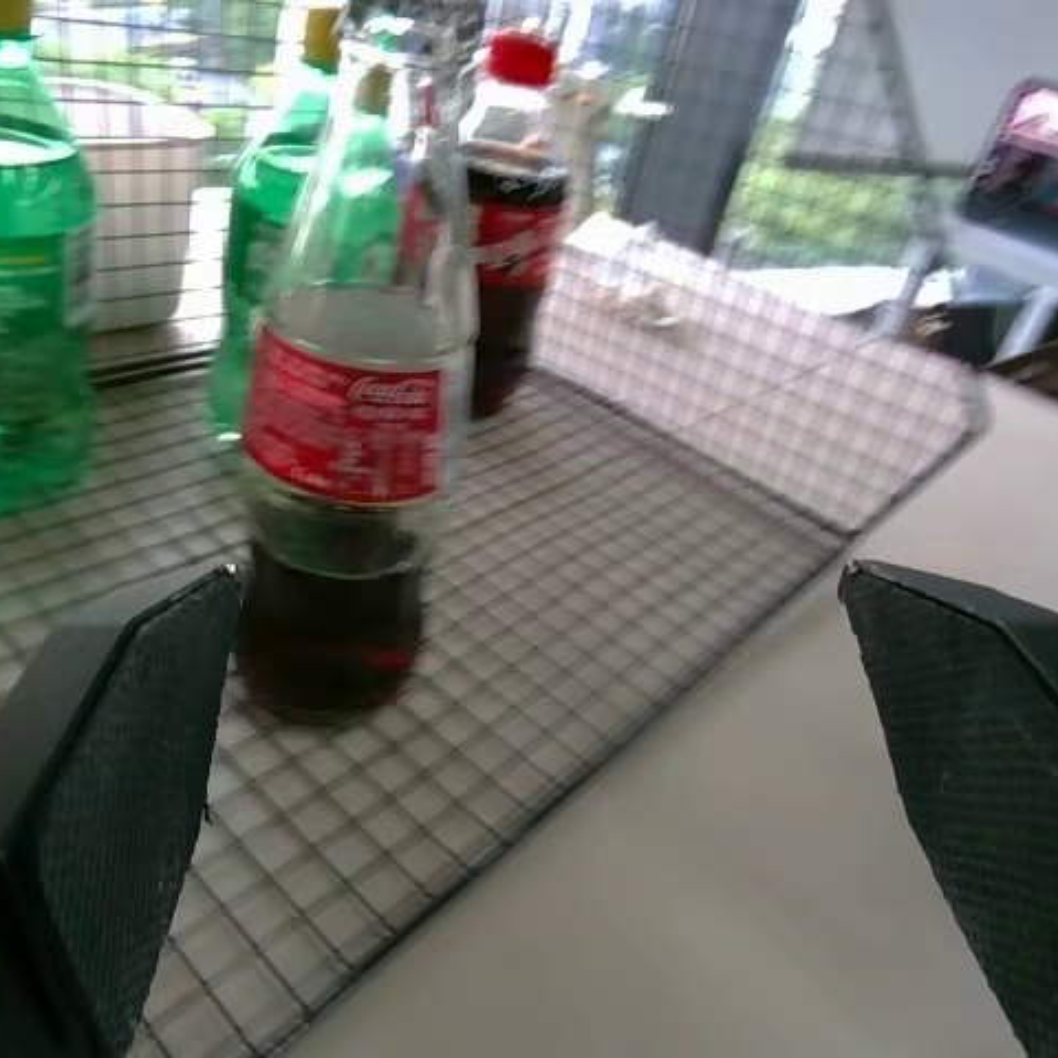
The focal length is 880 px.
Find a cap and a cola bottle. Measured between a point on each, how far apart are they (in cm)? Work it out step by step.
Cap: at (519, 56), depth ~ 36.9 cm
Cola bottle: at (358, 402), depth ~ 19.9 cm
Gap in the image plane ~ 18.1 cm
Depth gap = 36.9 - 19.9 = 17.0 cm
Straight-line distance = sqrt(gap in the image plane**2 + depth gap**2) = sqrt(18.1**2 + 17.0**2) = 24.8 cm
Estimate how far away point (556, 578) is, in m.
0.319
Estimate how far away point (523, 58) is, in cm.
37.0
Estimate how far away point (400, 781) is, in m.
0.227
